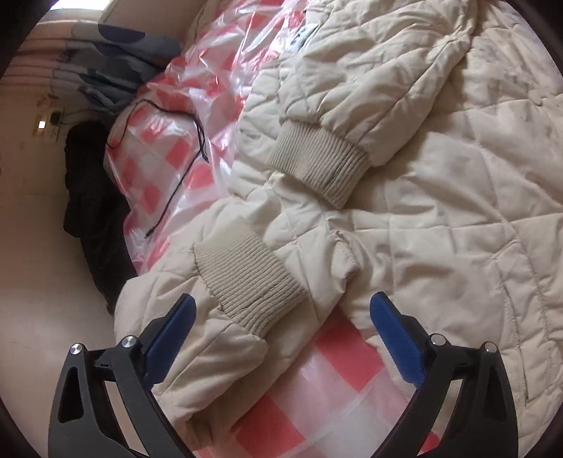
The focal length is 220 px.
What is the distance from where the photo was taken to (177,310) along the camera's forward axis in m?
0.090

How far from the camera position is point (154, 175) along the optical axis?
38.2 centimetres

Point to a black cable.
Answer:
[183,176]

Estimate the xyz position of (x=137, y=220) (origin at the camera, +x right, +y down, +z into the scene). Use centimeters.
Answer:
(-31.0, -3.5, 38.5)

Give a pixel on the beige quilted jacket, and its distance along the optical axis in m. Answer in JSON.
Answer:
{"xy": [457, 197], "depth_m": 0.112}

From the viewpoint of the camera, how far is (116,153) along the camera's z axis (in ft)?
1.296

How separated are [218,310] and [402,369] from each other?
11.8 cm

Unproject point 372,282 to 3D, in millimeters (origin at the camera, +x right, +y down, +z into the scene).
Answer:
(62, 32, 140)

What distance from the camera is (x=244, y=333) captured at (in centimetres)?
13.0

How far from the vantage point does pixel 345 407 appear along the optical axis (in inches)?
4.67

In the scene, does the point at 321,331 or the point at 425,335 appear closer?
the point at 425,335

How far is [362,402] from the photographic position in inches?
4.72

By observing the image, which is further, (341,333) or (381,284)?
(341,333)

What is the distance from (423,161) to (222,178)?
26.3 cm

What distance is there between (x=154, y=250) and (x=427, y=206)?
1.153 feet

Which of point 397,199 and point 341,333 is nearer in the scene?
point 397,199

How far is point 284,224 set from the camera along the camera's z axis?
185 mm

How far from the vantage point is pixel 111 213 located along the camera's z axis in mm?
378

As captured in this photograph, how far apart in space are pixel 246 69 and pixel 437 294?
424mm
